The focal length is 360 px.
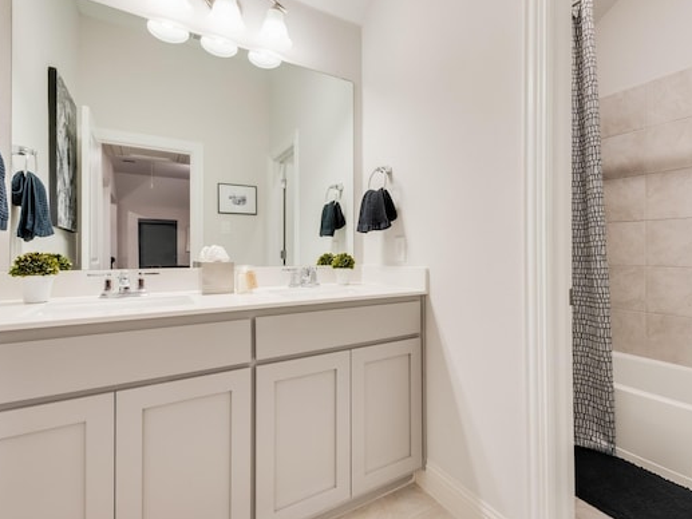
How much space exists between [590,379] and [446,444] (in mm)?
907

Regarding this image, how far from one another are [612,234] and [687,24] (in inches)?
44.7

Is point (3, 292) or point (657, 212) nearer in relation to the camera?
point (3, 292)

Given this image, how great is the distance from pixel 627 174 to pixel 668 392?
3.96 ft

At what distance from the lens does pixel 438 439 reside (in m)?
1.51

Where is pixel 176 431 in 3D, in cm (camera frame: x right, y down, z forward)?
(-50, 51, 111)

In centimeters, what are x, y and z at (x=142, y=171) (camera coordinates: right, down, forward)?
(-87, -38, 157)

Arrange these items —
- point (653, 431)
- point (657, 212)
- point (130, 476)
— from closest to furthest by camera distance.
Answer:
point (130, 476) < point (653, 431) < point (657, 212)

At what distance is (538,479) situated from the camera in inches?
42.8

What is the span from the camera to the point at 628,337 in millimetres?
1981

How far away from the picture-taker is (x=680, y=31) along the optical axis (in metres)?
1.73

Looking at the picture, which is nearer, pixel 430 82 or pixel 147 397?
pixel 147 397

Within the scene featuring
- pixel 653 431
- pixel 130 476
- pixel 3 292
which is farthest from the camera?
pixel 653 431

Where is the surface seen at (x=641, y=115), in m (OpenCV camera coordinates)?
(1.69, -0.82, 1.90)

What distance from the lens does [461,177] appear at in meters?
1.36

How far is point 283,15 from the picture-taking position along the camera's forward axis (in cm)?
175

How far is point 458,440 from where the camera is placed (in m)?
1.40

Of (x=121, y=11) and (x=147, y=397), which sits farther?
(x=121, y=11)

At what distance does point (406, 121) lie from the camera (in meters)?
1.67

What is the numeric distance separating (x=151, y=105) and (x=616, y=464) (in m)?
2.66

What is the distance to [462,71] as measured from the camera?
4.43ft

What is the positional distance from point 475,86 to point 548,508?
1441 millimetres

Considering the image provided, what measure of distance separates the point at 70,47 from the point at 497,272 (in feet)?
6.04
